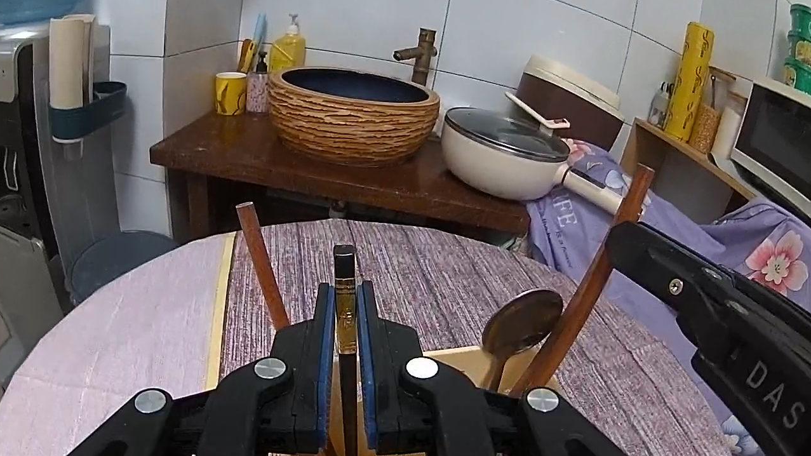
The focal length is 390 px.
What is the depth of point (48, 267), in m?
0.652
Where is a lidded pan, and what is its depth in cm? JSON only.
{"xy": [507, 153], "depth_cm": 67.1}
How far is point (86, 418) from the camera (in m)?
0.232
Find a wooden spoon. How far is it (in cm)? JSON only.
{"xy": [519, 325], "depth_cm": 17.4}
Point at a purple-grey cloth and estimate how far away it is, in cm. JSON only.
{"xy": [475, 274], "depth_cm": 51.2}
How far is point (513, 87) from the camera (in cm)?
104.0
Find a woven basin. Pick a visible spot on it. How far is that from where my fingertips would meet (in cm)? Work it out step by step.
Where the fingertips would meet: pixel (347, 294), depth ≈ 13.1 cm
Woven basin: pixel (354, 115), depth ≈ 70.2 cm
Forward = object depth − fingertip depth = 70.2 − 13.1 = 57.1 cm
Right of the fingertips ≈ 1.3 cm
Down from the fingertips ≈ -17.5 cm
Distance = √(forward² + right² + down²) = √(57.1² + 1.3² + (-17.5)²) = 59.7 cm
